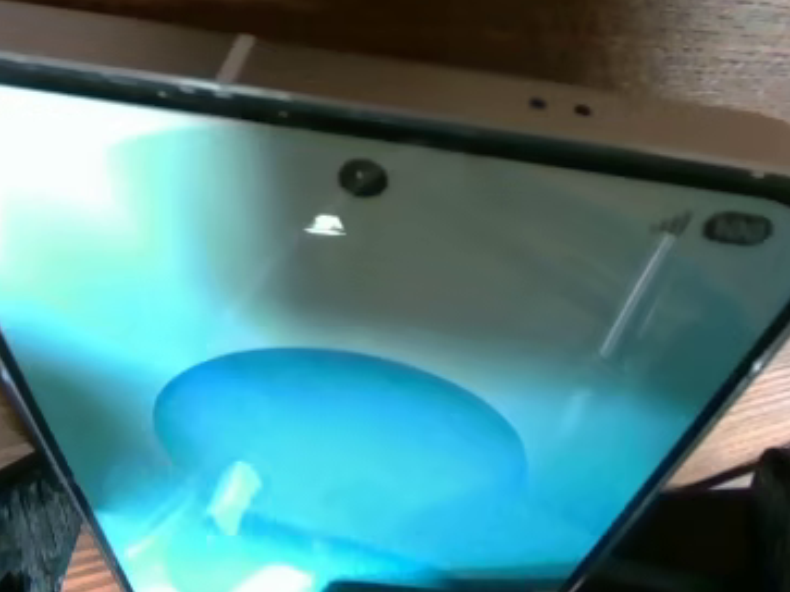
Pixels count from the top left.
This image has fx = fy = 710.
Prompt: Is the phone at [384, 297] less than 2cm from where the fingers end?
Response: no

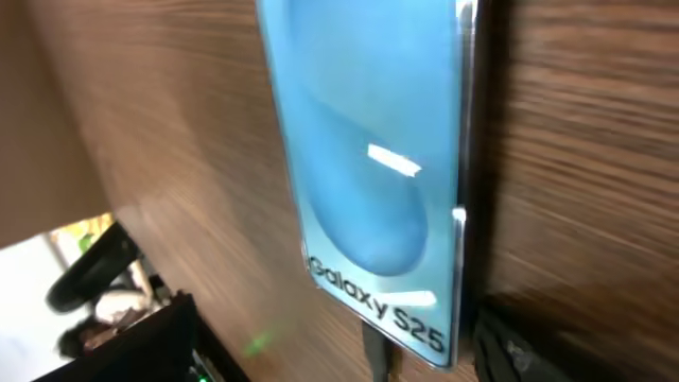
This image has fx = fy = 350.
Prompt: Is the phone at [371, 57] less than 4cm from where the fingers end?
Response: no

